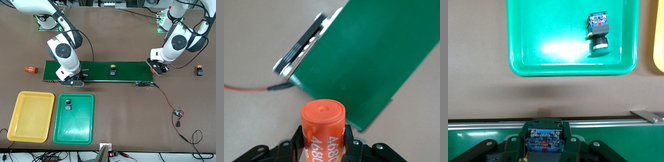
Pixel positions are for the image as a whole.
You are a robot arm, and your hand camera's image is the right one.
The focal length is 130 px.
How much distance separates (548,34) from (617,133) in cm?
22.8

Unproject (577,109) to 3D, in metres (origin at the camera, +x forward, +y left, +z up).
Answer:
(0.291, -0.048, -0.064)

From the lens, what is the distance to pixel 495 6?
0.275m

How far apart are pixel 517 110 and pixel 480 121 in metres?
0.089

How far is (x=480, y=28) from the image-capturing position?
279 millimetres

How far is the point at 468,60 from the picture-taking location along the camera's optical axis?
286 mm

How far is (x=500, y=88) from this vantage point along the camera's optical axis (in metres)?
0.291

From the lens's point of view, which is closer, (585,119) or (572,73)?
(572,73)

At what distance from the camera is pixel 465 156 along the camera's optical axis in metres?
0.095

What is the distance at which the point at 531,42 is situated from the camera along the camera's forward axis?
10.98 inches

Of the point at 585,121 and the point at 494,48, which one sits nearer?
the point at 585,121

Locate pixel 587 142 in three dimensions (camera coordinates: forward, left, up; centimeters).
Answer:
(22.2, -5.4, -10.5)

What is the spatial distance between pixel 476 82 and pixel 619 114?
32.4 centimetres

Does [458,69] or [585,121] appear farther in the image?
[458,69]

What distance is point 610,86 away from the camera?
11.22 inches

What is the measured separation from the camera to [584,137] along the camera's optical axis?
22.1 cm

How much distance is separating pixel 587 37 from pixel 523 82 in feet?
0.548
